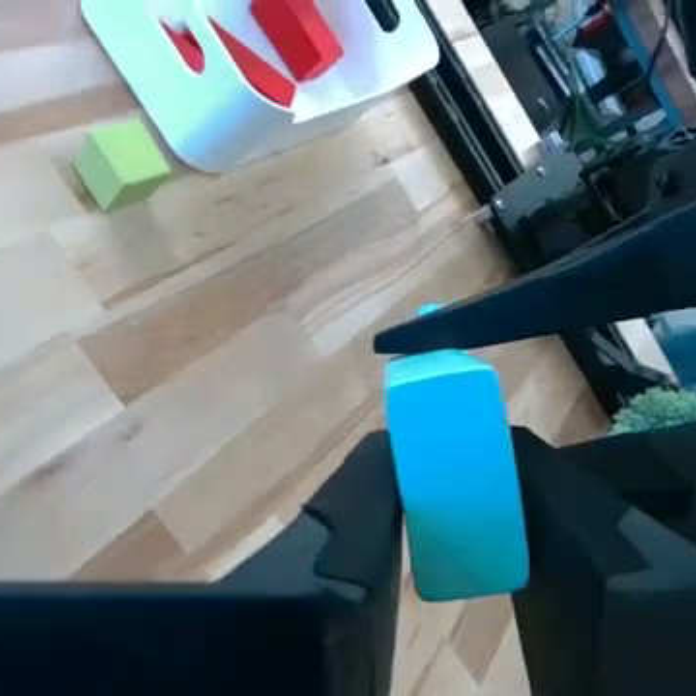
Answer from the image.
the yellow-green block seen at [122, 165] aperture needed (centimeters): 3.9
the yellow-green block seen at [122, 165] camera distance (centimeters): 30.3
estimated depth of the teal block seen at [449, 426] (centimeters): 8.1
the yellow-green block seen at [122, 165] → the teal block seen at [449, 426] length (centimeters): 28.1
